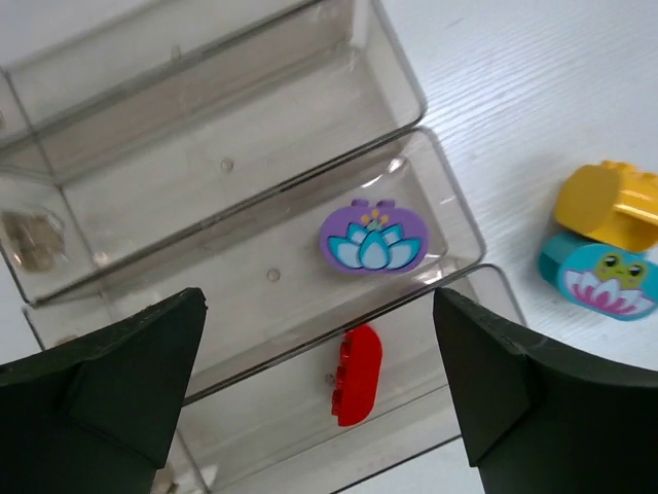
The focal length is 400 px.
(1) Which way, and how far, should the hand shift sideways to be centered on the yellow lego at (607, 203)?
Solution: 0.15 metres to the right
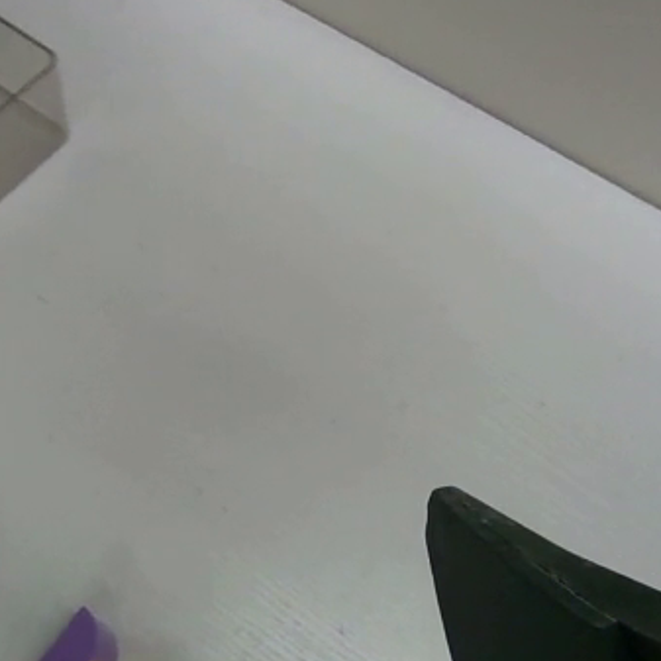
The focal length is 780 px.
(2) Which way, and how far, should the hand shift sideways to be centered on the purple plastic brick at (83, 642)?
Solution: 0.06 metres to the left
